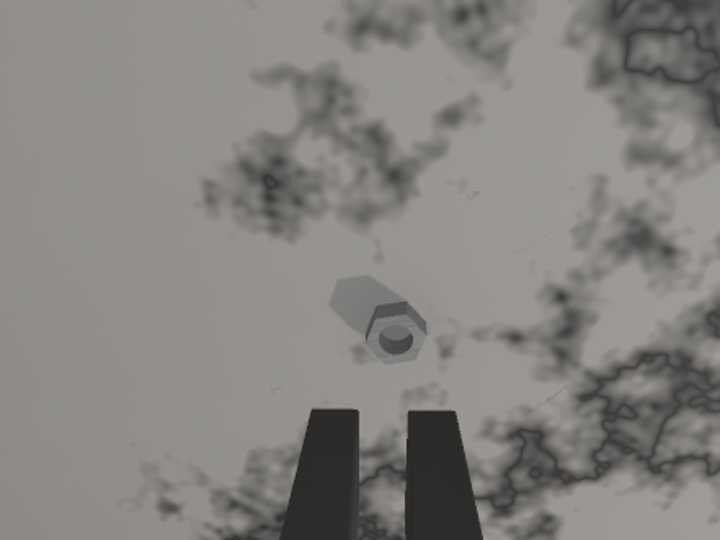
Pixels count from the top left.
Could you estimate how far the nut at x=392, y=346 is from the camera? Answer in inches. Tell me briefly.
Depth: 9.5 inches.
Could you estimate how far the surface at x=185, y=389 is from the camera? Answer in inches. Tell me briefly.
Depth: 10.1 inches.
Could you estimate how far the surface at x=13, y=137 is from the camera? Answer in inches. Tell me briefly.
Depth: 8.8 inches.
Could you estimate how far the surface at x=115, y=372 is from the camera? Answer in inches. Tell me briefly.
Depth: 10.1 inches.
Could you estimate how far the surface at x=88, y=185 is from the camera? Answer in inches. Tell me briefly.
Depth: 9.0 inches.
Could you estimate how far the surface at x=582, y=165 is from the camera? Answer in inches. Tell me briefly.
Depth: 8.6 inches.
